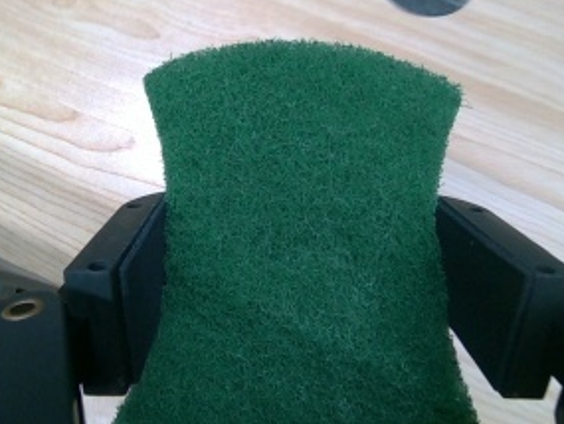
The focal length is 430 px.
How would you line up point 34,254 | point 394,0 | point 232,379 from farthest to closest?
point 394,0 > point 34,254 > point 232,379

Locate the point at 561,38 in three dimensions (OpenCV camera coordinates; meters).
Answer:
(0.139, -0.087, 0.219)

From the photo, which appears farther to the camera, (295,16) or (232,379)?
(295,16)

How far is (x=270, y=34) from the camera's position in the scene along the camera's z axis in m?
0.22

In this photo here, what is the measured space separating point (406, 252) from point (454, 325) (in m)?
0.02

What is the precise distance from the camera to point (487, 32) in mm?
220

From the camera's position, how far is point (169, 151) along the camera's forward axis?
86 millimetres

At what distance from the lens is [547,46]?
217 millimetres

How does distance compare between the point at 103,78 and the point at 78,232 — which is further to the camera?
the point at 103,78

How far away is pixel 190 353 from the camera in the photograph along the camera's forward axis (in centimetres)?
7.8

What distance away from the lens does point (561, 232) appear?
0.19m

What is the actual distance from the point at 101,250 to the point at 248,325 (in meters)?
0.03

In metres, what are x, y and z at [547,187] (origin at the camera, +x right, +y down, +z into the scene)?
(0.117, -0.011, 0.194)

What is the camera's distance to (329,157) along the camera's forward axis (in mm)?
83

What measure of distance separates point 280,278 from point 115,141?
0.15m

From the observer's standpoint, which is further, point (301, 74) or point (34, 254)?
point (34, 254)

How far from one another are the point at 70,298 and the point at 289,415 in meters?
0.04

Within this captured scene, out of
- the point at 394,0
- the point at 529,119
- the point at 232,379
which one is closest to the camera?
the point at 232,379

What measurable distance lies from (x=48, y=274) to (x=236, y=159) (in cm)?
13.7

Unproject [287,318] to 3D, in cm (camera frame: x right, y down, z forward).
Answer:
(0.1, 1.9, 7.7)

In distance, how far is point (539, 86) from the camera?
21.0cm

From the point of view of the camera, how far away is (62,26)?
0.716 ft
